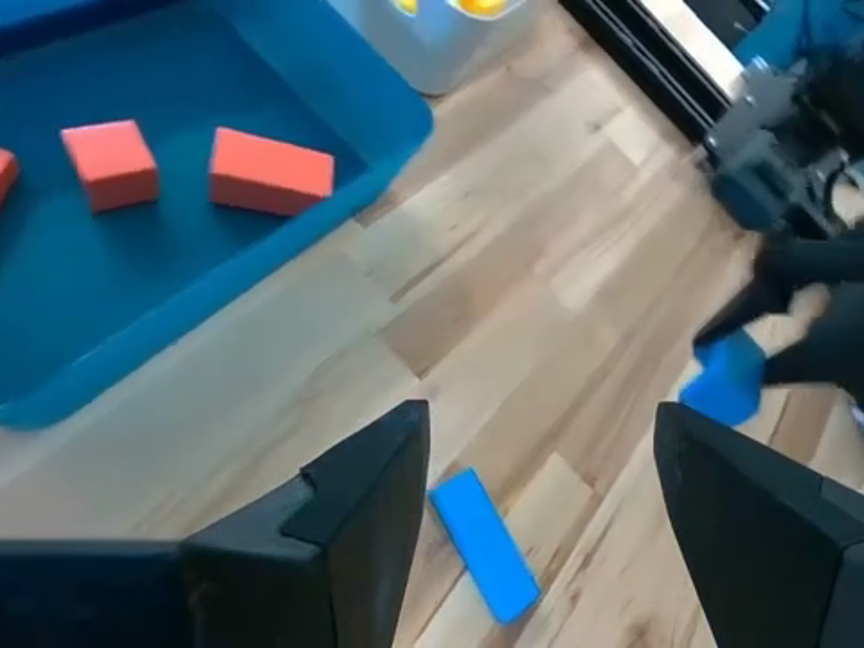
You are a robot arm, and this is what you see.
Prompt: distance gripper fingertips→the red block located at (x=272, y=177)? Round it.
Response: roughly 0.26m

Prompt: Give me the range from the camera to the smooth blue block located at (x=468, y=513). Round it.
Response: roughly 0.30m

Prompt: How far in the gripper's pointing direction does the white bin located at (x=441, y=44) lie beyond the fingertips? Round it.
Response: roughly 0.32m

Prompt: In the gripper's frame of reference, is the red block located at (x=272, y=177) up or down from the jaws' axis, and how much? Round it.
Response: up by 0.03m

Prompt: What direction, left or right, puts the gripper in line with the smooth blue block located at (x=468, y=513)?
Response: left

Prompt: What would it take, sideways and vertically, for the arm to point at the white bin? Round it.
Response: left by 0.05m and up by 0.10m

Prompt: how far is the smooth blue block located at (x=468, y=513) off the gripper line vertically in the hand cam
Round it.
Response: down by 0.14m

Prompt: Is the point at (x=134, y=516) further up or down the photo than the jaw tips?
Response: down

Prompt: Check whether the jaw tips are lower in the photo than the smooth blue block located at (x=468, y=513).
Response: no

